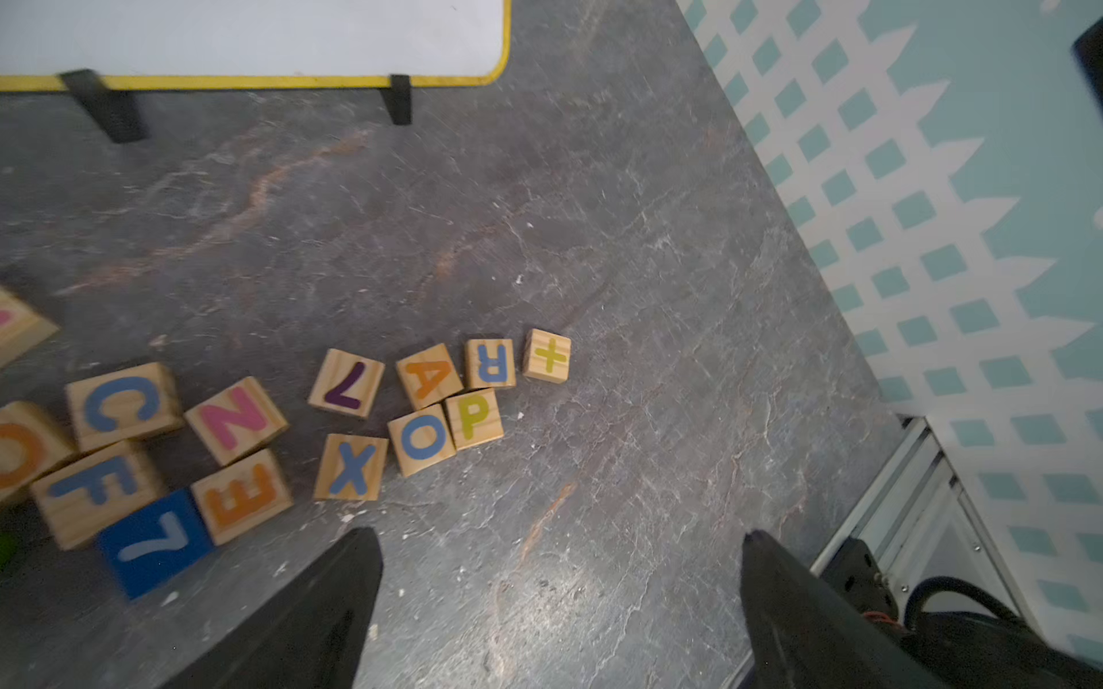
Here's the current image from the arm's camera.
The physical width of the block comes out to three centimetres.
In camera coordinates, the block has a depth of twenty-three centimetres.
